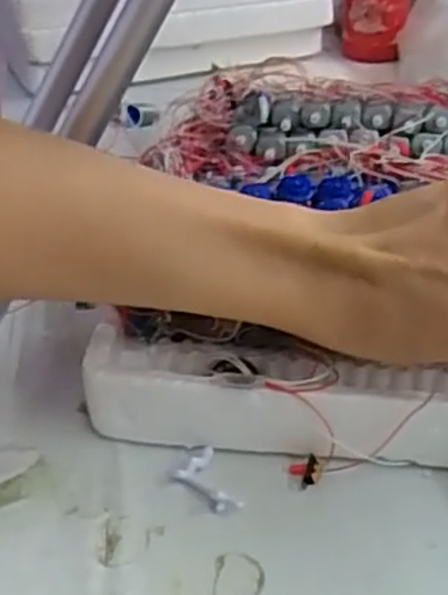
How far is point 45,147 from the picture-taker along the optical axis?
320mm

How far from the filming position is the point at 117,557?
1.066ft

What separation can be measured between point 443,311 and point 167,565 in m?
0.147

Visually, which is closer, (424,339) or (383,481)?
(424,339)

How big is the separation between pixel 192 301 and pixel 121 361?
0.061 m

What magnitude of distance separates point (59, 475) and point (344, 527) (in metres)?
0.127

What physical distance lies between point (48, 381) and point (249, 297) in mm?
141

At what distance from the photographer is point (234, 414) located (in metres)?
0.356

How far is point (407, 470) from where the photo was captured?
0.358 m

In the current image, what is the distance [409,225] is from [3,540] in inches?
8.15

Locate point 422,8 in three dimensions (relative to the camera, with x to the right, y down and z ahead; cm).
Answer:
(20.6, -29.9, 83.6)

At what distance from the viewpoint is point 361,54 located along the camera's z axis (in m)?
0.861

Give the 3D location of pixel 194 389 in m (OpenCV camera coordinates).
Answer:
(-0.012, 0.040, 0.354)

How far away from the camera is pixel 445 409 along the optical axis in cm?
33.6

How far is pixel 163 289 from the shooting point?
334 mm

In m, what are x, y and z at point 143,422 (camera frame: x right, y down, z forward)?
(-0.036, 0.056, 0.368)

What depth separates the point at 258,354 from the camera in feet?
1.281

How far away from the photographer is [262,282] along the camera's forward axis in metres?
0.330

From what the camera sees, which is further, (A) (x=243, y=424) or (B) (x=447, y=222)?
(A) (x=243, y=424)

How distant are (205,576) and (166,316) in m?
0.125

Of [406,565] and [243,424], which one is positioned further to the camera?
[243,424]
